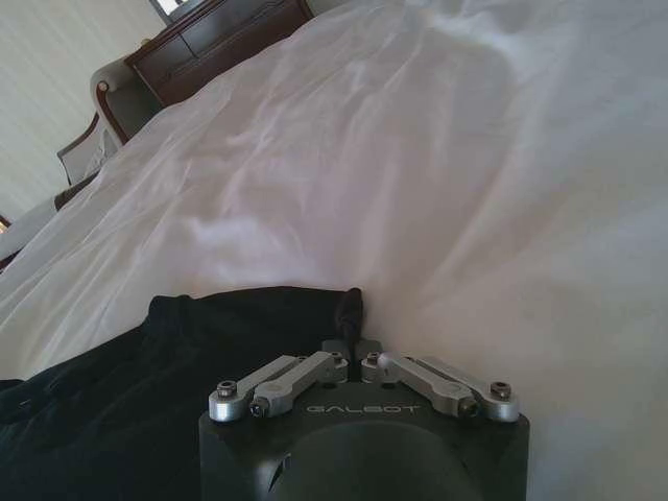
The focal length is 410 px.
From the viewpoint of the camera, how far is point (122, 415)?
0.23 meters

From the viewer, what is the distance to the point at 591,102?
0.763 ft

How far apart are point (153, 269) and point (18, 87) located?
357.8 centimetres

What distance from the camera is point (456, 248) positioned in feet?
0.70

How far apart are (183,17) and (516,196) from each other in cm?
275.8

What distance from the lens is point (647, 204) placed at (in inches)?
6.49

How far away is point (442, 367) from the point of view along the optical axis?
0.15 m

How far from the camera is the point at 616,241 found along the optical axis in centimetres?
16.1

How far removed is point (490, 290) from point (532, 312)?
0.076 ft

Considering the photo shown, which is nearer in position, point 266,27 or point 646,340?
point 646,340

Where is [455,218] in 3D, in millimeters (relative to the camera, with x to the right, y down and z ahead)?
(72, -20, 232)

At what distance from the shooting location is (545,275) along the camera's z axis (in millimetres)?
170

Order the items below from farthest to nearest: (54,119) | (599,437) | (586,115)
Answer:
(54,119) > (586,115) > (599,437)

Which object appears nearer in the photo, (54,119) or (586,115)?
(586,115)

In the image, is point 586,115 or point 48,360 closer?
point 586,115

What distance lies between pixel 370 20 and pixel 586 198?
2.483 ft

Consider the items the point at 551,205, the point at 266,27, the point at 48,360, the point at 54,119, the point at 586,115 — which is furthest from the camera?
the point at 54,119

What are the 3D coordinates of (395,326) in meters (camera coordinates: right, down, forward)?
(0.032, 0.035, 0.197)

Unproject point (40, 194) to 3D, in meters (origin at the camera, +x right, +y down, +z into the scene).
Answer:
(-2.435, -0.502, 3.422)

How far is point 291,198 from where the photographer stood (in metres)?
0.34

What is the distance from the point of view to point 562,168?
0.21 meters

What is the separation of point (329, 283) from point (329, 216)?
6.3 cm

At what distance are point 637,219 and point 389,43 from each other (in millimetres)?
494
